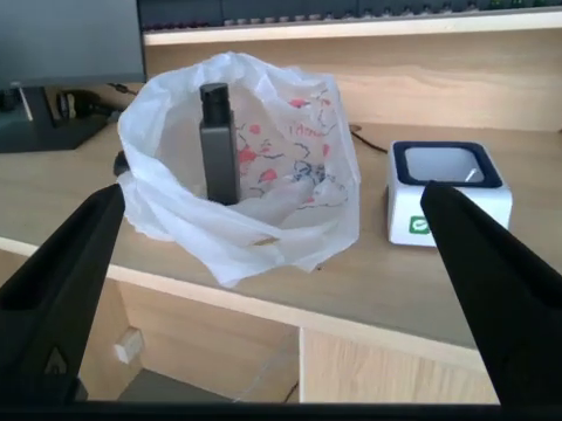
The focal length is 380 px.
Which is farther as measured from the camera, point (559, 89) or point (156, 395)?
point (156, 395)

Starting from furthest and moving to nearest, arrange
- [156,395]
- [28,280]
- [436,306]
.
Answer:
[156,395]
[436,306]
[28,280]

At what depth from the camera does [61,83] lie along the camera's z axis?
69.5 centimetres

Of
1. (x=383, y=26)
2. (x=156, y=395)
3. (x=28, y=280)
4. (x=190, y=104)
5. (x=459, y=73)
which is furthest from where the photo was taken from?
(x=156, y=395)

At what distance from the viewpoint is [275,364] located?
1115 millimetres

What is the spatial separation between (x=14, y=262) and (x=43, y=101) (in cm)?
39.8

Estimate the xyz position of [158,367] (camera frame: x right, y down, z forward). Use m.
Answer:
(-0.443, 0.571, 1.352)

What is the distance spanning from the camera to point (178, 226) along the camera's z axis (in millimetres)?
291

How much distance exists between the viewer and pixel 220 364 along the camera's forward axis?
1.21 m

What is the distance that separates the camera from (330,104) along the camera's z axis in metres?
0.48

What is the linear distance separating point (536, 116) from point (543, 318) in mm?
681

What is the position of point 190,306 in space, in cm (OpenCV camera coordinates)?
(-27.0, 28.7, 112.0)

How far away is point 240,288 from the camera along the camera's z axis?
0.32 meters

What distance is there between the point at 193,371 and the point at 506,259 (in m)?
1.35

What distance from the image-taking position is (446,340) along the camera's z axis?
10.75 inches

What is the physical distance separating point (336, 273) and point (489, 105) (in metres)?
0.48

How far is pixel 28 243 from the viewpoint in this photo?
398 mm

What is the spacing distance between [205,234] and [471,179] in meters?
0.24

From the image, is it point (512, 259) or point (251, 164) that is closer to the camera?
point (512, 259)

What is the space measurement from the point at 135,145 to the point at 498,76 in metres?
0.58

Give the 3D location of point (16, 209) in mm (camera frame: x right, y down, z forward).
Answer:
(-343, -1, 469)

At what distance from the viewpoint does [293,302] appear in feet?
1.01

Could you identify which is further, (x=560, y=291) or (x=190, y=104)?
(x=190, y=104)
